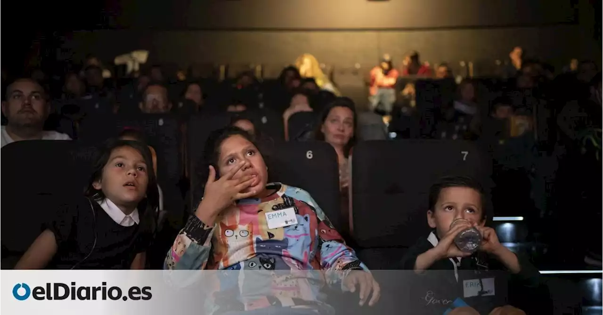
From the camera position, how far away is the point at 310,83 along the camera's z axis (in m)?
5.05

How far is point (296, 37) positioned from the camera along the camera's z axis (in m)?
8.54

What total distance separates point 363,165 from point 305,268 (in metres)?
0.46

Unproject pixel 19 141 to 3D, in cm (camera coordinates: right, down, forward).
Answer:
(-99, -5, 222)

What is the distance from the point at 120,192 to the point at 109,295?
0.32 meters

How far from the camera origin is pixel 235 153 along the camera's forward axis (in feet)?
6.32

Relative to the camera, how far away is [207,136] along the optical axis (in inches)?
102

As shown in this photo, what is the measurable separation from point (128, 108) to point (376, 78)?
15.6 feet

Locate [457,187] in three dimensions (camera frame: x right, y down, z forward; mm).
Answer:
(500, 97, 2035)

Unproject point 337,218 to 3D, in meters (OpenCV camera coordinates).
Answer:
(0.12, 0.20, 2.13)

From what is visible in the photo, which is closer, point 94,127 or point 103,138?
point 103,138

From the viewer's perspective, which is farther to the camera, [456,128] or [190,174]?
[456,128]

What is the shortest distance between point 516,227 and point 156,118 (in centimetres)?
169

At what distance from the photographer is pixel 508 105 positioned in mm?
4082

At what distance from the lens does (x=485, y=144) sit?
7.80 ft

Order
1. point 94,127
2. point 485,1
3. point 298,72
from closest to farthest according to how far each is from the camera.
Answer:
point 94,127
point 298,72
point 485,1

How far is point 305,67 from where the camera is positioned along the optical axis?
831cm

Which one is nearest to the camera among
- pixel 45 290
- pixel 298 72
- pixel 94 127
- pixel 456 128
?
pixel 45 290

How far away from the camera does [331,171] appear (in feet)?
7.08

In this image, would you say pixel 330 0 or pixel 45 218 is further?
pixel 330 0

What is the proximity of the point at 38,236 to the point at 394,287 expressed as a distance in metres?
1.15

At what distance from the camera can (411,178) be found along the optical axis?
2193 mm

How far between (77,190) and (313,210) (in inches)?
31.1
